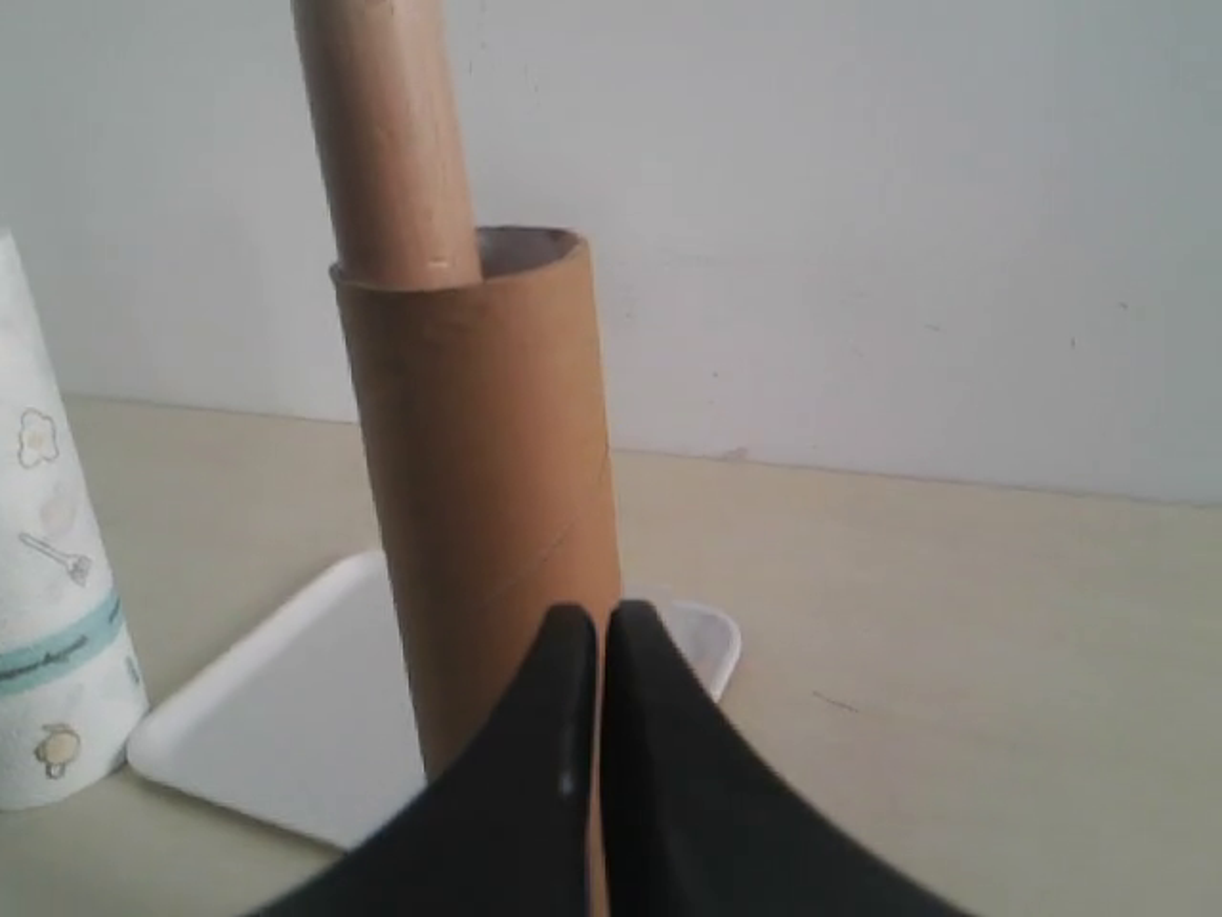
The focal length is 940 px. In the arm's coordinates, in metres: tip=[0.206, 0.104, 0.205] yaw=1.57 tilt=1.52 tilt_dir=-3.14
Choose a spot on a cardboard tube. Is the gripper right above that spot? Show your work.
Cardboard tube: at (478, 381)
Going straight down, the gripper lands: below the picture
Error right in the picture ≈ -0.019 m
Error up in the picture ≈ 0.057 m
Picture right, in the arm's axes = (cos(yaw), sin(yaw)) = (cos(1.57), sin(1.57)) = (0.001, 1.000)
Picture up, in the arm's axes = (-sin(yaw), cos(yaw)) = (-1.000, 0.001)
Move = error right × picture right + error up × picture up = -0.019 × (0.001, 1.000) + 0.057 × (-1.000, 0.001) = (-0.057, -0.019) m
New position = tip + move = (0.206, 0.104) + (-0.057, -0.019) = (0.149, 0.085) m
Distance to move = √((-0.057)² + (-0.019)²) = 0.060 m
Lined up (within 0.02 m)? 0.060 ≥ 0.02, so no
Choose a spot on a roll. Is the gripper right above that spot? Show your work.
Roll: at (73, 702)
Going straight down, the gripper lands: below the picture
Error right in the picture ≈ -0.262 m
Error up in the picture ≈ 0.250 m
Picture right, in the arm's axes = (cos(yaw), sin(yaw)) = (cos(1.57), sin(1.57)) = (0.001, 1.000)
Picture up, in the arm's axes = (-sin(yaw), cos(yaw)) = (-1.000, 0.001)
Move = error right × picture right + error up × picture up = -0.262 × (0.001, 1.000) + 0.250 × (-1.000, 0.001) = (-0.250, -0.262) m
New position = tip + move = (0.206, 0.104) + (-0.250, -0.262) = (-0.044, -0.158) m
Distance to move = √((-0.250)² + (-0.262)²) = 0.362 m
Lined up (within 0.02 m)? 0.362 ≥ 0.02, so no
